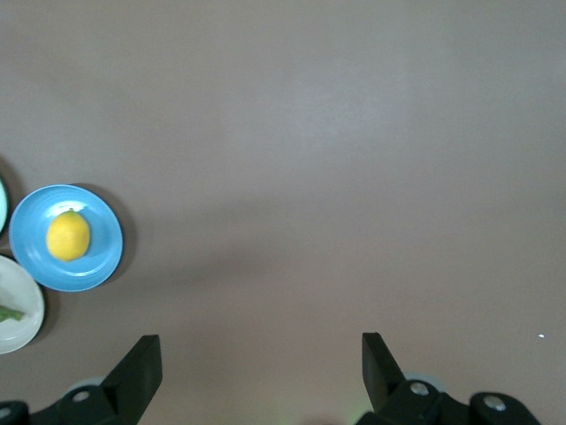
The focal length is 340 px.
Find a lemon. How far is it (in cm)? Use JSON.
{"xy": [68, 236], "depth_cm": 58.7}
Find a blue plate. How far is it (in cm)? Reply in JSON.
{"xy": [98, 265], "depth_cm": 64.7}
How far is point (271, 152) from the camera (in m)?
0.62
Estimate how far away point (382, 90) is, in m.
0.60
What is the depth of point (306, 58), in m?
0.59
